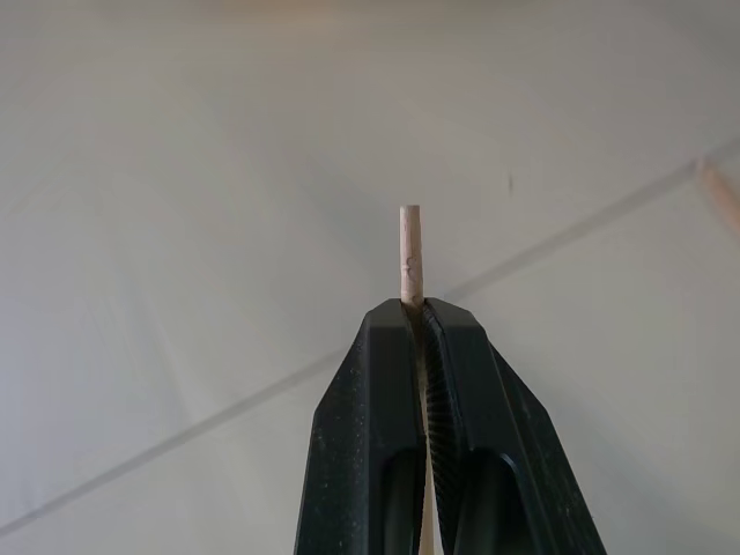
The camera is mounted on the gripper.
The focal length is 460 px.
What's the z-distance of pixel (37, 527) from the camera? No need to be exact.
Answer: Roughly 7 inches.
Estimate depth: pixel (516, 273). No need to be exact.
Answer: The depth is 8 inches.
How far is pixel (96, 449) from where the picture was taken? No need to be exact.
Answer: Close to 7 inches.
For the log: distance between pixel (448, 527) and pixel (37, 527)? No need to be exact.
Answer: It comes to 7 inches.
Of the two, pixel (556, 266) and pixel (448, 527), which is closest to the camera?
Answer: Pixel (448, 527).
How much distance separates the camera from pixel (497, 279)? No need to be exact.
Answer: Roughly 8 inches.
